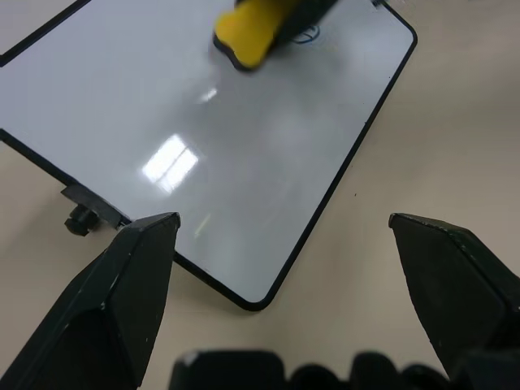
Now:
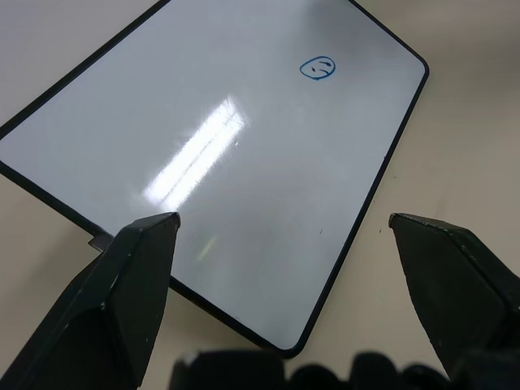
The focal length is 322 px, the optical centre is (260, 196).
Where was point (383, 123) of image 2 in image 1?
[365, 89]
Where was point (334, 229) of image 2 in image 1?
[308, 190]
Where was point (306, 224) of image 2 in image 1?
[280, 184]
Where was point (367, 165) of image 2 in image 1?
[346, 130]
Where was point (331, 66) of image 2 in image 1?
[316, 29]
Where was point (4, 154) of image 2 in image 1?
out of view
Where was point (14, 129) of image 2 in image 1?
out of view
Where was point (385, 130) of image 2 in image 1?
[367, 96]
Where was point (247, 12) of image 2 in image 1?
out of view
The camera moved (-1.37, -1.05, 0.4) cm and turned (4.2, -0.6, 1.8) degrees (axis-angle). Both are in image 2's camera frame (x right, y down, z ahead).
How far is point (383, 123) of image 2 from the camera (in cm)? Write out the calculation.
In image 1: (365, 89)
Lens distortion: small
With the camera's turn undone = (365, 89) rotated by (-4.2, 0.6, -1.8) degrees = (363, 111)
Parallax in x = 363 - 383 = -20 px
Pixels from centre = 363 - 260 = 103 px
Depth = (focal length × move right - pixels from centre × move ahead) / parallax = (322 × (-1.37) - 103 × 0.4) / (-20) = (-441.14 - 41.2) / (-20) = -482.34 / (-20) = 24.1 cm
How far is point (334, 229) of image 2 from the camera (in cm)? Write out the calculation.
In image 1: (308, 190)
Lens distortion: small
With the camera's turn undone = (308, 190) rotated by (-4.2, 0.6, -1.8) degrees = (312, 212)
Parallax in x = 312 - 334 = -22 px
Pixels from centre = 312 - 260 = 52 px
Depth = (focal length × move right - pixels from centre × move ahead) / parallax = (322 × (-1.37) - 52 × 0.4) / (-22) = (-441.14 - 20.8) / (-22) = -461.94 / (-22) = 21.0 cm
